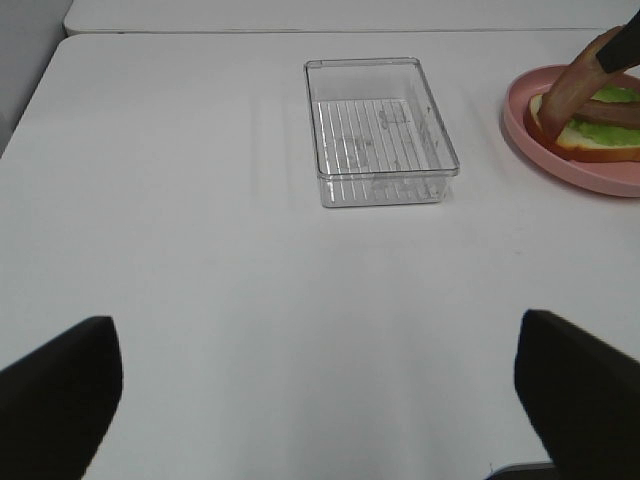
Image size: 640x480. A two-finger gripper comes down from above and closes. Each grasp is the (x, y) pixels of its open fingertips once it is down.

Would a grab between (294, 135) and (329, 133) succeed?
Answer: Yes

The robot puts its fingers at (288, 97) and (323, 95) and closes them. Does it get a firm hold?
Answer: No

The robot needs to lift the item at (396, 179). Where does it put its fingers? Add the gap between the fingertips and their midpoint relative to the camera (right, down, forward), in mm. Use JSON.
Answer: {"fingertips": [[409, 145], [459, 142]], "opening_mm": 55, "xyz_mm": [123, -78, 522]}

